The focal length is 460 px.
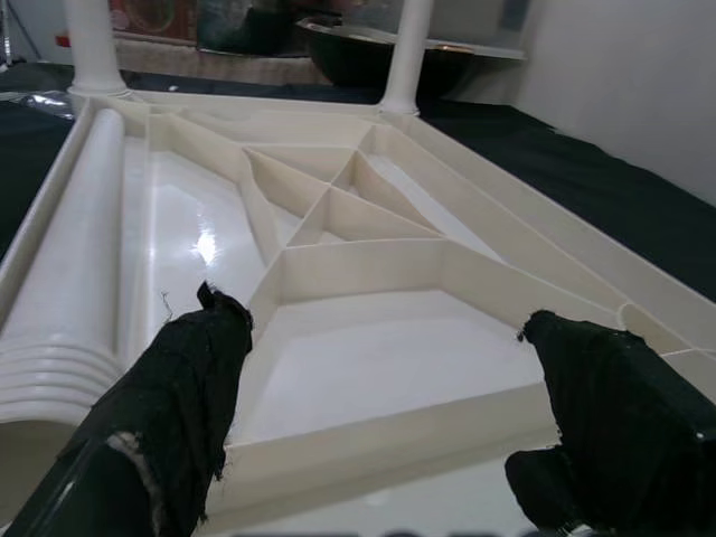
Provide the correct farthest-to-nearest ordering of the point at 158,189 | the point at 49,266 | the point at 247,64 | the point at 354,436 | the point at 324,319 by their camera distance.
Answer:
the point at 247,64 > the point at 158,189 > the point at 324,319 > the point at 49,266 > the point at 354,436

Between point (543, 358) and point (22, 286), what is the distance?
18.8cm

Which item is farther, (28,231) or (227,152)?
(227,152)

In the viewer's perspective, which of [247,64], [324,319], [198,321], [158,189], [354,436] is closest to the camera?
[198,321]

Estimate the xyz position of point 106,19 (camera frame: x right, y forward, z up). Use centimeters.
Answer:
(-22.8, 40.5, 22.2)

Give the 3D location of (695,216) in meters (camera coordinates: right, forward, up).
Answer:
(0.356, 0.494, 0.058)

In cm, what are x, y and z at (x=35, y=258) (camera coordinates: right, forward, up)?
(-14.1, 19.7, 0.5)

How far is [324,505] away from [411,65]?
1.603 ft

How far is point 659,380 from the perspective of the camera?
0.069 meters

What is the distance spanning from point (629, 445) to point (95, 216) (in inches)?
9.72

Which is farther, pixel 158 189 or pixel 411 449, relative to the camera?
pixel 158 189

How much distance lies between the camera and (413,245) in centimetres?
26.5

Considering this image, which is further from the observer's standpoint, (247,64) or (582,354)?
(247,64)

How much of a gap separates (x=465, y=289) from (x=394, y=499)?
144 mm

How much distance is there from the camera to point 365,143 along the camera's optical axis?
48.5 cm

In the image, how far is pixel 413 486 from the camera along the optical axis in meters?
0.159

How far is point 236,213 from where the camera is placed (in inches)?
12.46

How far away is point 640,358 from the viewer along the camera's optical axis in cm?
7.3

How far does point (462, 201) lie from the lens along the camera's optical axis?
0.372m

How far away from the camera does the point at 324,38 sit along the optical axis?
2.632ft

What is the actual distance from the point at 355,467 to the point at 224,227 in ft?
0.623

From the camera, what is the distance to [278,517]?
14.1cm
